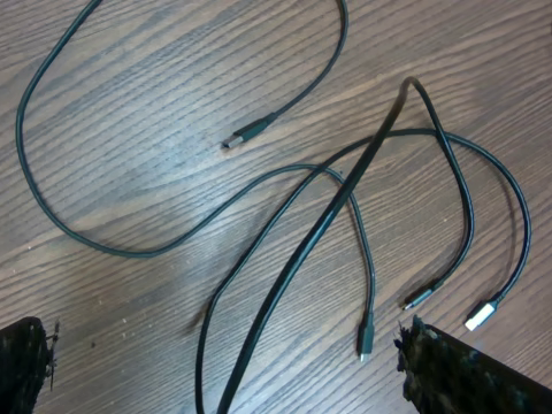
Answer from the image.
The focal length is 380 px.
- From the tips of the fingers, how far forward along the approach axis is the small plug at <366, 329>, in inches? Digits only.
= 6.5
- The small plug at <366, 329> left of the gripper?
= No
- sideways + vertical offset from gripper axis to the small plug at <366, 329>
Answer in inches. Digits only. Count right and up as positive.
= 4.4, -6.1
